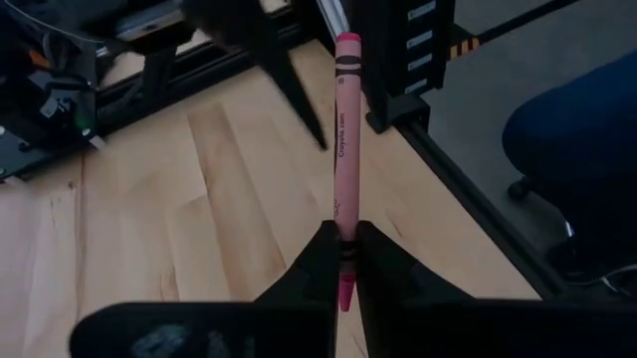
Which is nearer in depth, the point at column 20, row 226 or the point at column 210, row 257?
Looks like the point at column 210, row 257.
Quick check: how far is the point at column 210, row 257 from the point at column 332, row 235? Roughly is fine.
I'd say 22 cm.
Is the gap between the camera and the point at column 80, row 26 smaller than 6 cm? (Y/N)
N.
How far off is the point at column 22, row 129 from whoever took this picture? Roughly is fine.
I'd say 36 cm.
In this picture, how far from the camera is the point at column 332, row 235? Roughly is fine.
Roughly 9 cm.
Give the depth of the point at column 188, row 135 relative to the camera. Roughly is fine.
Roughly 38 cm.
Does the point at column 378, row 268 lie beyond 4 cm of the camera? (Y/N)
Y.
